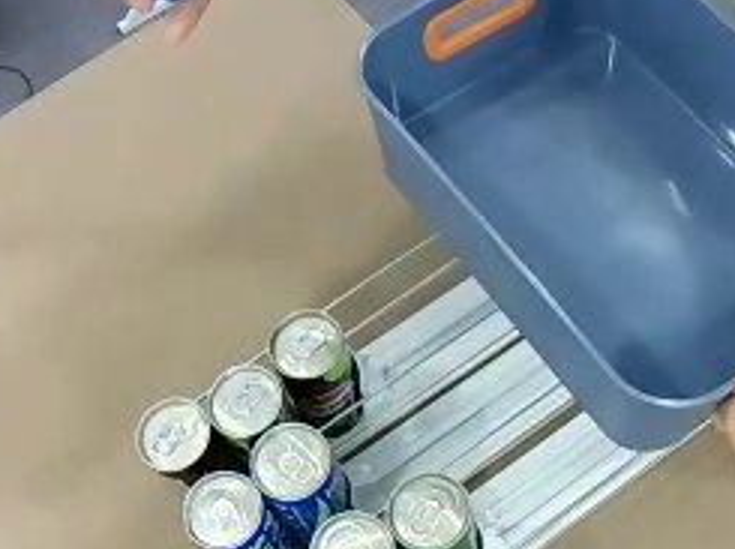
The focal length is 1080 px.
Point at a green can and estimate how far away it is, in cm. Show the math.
Pixel: (430, 514)
Endpoints: (400, 545), (472, 521)
Size in pixels = √((472 - 400)² + (545 - 521)²) = 76 px
Real size ≈ 4.5 cm
Distance from the camera = focal length · real size / size in pixels = 1080 · 4.5 / 76 = 63.9 cm
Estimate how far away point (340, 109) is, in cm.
95.5
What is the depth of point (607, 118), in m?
0.674
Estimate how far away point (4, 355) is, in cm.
86.2
